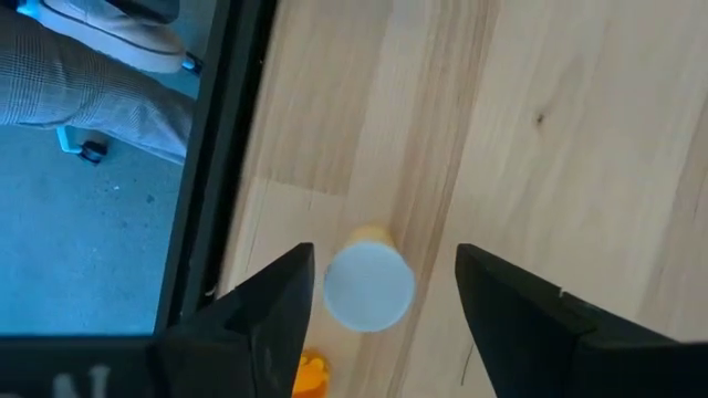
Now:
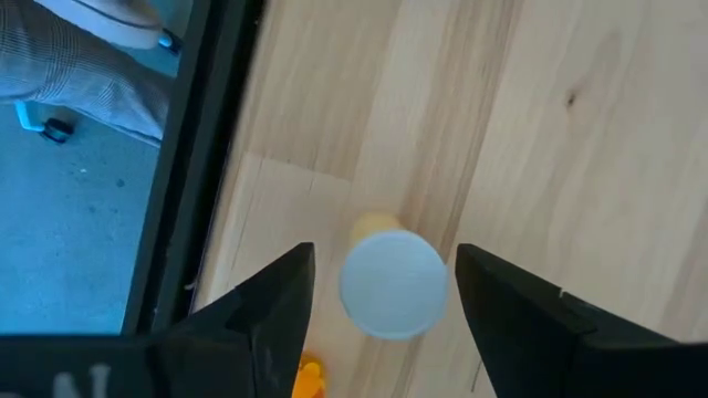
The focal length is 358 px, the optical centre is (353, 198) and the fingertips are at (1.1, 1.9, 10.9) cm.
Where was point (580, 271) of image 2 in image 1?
[562, 268]
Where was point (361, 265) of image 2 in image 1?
[343, 271]
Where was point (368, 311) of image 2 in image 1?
[350, 310]
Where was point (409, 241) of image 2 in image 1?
[382, 250]
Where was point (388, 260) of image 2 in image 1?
[365, 266]
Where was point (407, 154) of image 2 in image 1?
[394, 172]
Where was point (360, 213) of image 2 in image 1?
[353, 227]
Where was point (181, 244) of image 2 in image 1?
[202, 257]
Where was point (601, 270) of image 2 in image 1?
[579, 267]
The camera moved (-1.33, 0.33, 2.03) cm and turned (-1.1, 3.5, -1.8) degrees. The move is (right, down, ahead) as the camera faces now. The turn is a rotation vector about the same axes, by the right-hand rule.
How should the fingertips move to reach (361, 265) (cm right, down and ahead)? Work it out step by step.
In image 1: (343, 271)
Lens distortion: small
With the camera's turn undone = (343, 271) rotated by (1.1, -3.5, 1.8) degrees = (319, 263)
Disparity in x = 319 - 361 = -42 px
Pixels from centre = 319 - 353 = -34 px
Depth = (focal length × move right - pixels from centre × move ahead) / disparity = (358 × (-1.33) - (-34) × 2.03) / (-42) = (-476.14 - (-69.02)) / (-42) = -407.12 / (-42) = 9.7 cm
Right of the camera = (x - centre x) × depth / focal length = (361 - 353) × 9.7 / 358 = 0.2 cm
Down from the camera = (y - centre y) × depth / focal length = (265 - 198) × 9.7 / 358 = 1.8 cm
Offset = (right, down, depth) - fingertips = (0.2, 1.8, 9.7) - (1.1, 1.9, 10.9) = (-0.9, -0.1, -1.2) cm
Between the fingers? yes
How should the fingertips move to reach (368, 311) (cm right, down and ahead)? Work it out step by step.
In image 1: (350, 310)
Lens distortion: small
With the camera's turn undone = (350, 310) rotated by (1.1, -3.5, 1.8) degrees = (325, 302)
Disparity in x = 325 - 368 = -43 px
Pixels from centre = 325 - 353 = -28 px
Depth = (focal length × move right - pixels from centre × move ahead) / disparity = (358 × (-1.33) - (-28) × 2.03) / (-43) = (-476.14 - (-56.84)) / (-43) = -419.3 / (-43) = 9.8 cm
Right of the camera = (x - centre x) × depth / focal length = (368 - 353) × 9.8 / 358 = 0.4 cm
Down from the camera = (y - centre y) × depth / focal length = (311 - 198) × 9.8 / 358 = 3.1 cm
Offset = (right, down, depth) - fingertips = (0.4, 3.1, 9.8) - (1.1, 1.9, 10.9) = (-0.7, 1.2, -1.1) cm
Between the fingers? yes
